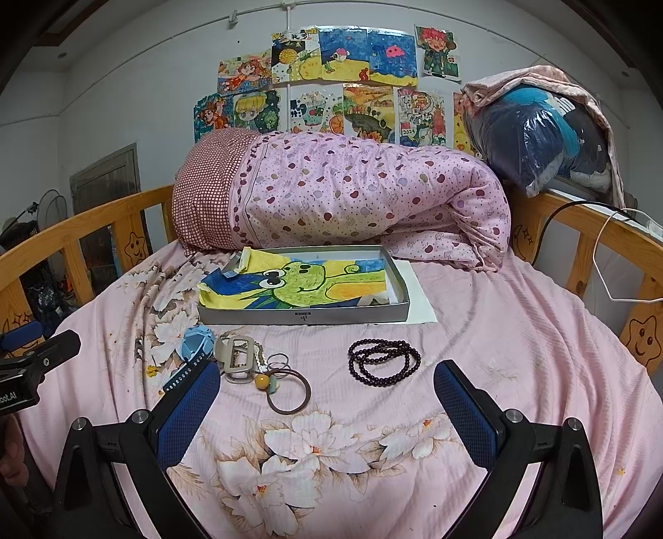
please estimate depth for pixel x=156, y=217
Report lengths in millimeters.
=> 1308 millimeters
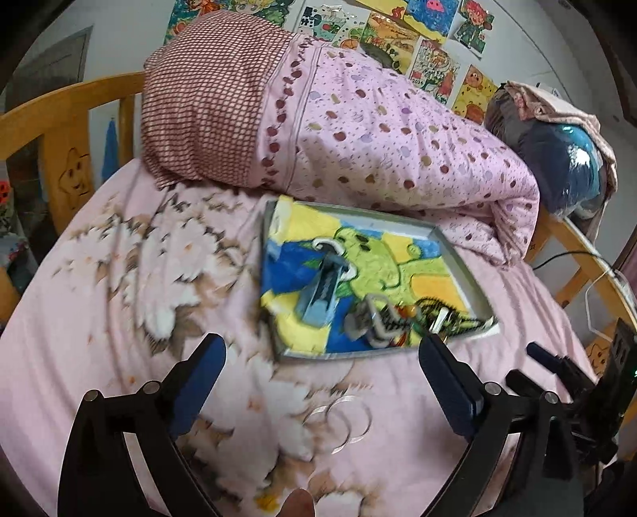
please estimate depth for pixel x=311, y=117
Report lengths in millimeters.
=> 324 millimeters
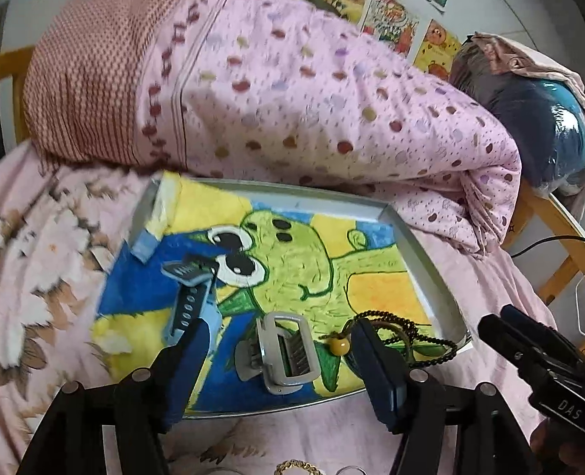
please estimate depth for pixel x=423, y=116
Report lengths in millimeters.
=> 298 millimeters
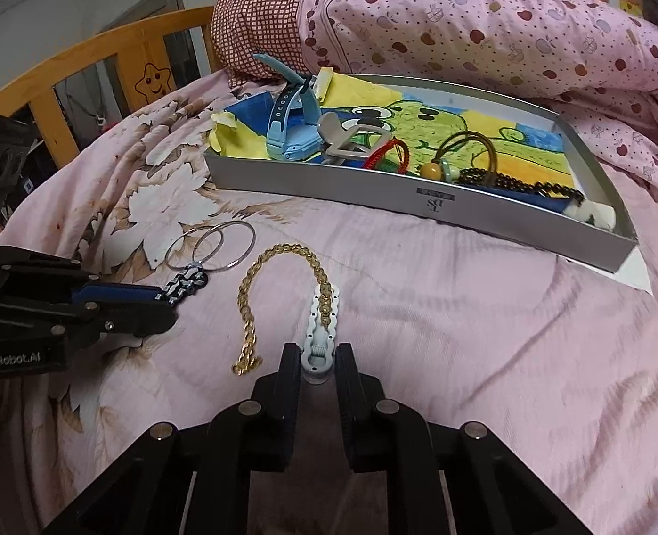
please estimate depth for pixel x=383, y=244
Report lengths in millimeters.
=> 169 millimeters
